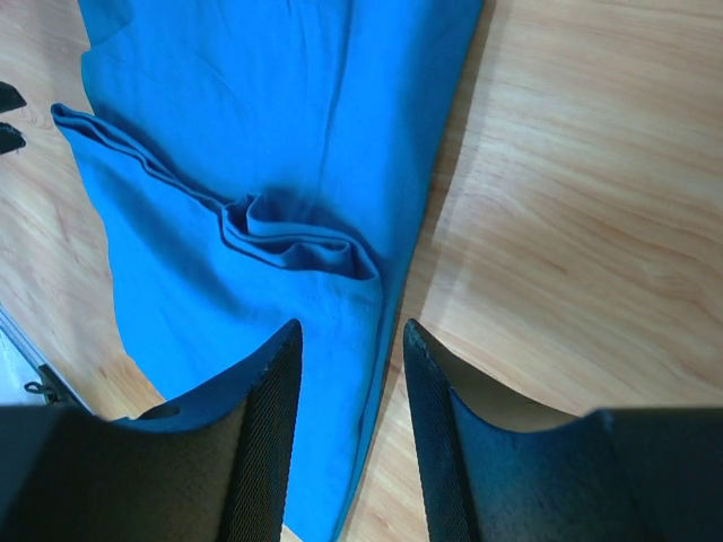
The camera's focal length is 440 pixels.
Relative to the camera, point (292, 117) sits at a depth of 6.7 in.
Point (463, 67) and point (360, 226) differ in depth, and the closer of them is point (463, 67).
In the real scene, point (360, 226) and point (75, 142) are separated by 7.3 in, point to point.
The camera sees point (480, 24) at a depth of 4.9 in.
Point (713, 313) appears at a camera distance of 4.5 in.
